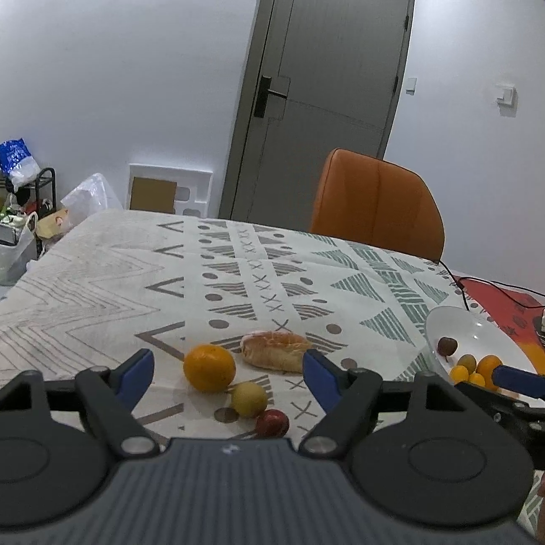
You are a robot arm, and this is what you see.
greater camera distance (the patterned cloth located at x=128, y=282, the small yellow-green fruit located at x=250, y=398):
The patterned cloth
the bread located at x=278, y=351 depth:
0.26 meters
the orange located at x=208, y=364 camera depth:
0.22 meters
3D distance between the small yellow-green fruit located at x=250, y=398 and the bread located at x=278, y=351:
0.07 meters
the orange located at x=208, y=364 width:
0.04 meters
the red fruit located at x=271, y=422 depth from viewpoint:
0.19 meters
